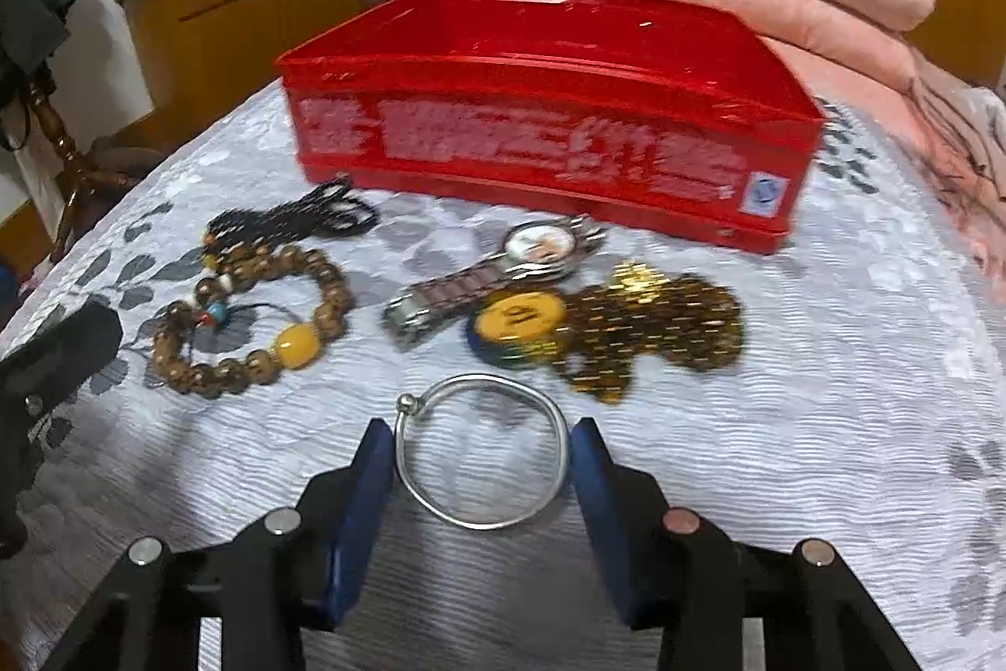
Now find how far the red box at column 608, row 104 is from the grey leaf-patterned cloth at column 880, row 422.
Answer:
155 mm
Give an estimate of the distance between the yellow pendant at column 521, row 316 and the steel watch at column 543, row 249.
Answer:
34 mm
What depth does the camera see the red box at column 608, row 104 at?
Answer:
162 mm
